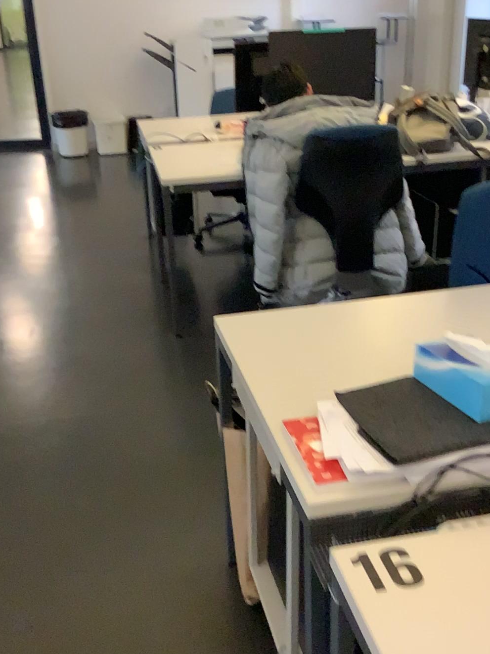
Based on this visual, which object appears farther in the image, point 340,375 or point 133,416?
point 133,416

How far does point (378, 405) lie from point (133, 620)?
3.25 feet

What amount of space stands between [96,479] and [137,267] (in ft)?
6.86

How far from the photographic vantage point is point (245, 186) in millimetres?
3267

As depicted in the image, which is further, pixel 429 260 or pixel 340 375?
pixel 429 260

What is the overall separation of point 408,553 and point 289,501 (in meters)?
0.38

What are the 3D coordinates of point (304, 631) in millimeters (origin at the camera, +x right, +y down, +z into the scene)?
(109, 564, 1445)

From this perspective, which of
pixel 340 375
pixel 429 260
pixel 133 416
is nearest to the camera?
pixel 340 375

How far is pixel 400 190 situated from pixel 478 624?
2441 mm

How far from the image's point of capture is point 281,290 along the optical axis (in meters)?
3.31

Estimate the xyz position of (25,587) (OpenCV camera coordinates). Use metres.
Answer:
(-0.59, 0.70, 2.11)

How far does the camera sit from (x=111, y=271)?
4.48m

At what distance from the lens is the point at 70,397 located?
3.13 metres

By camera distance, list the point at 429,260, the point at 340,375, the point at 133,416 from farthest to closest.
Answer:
the point at 429,260
the point at 133,416
the point at 340,375

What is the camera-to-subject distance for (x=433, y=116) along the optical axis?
12.3ft

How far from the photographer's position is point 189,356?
3.42 m

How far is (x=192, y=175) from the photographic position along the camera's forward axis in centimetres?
354

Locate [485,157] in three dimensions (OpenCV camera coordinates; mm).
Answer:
(1146, -809, 3792)

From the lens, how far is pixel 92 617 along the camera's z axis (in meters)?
2.00

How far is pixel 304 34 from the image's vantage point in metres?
3.99

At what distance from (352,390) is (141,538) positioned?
1.09 m

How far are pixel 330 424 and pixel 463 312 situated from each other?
64cm
